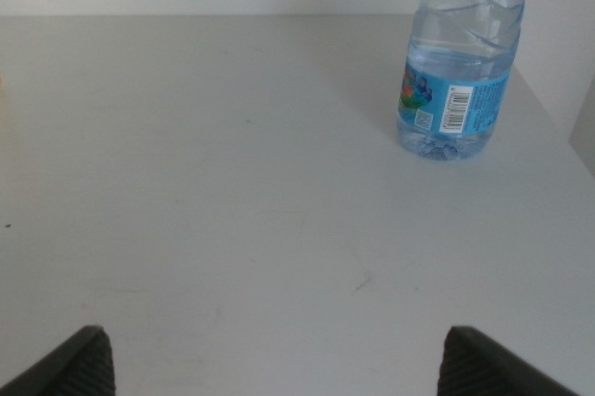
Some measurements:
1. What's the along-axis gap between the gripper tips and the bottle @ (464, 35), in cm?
About 23.4 cm, forward only.
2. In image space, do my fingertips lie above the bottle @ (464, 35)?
Nope.
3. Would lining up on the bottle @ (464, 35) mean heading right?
yep
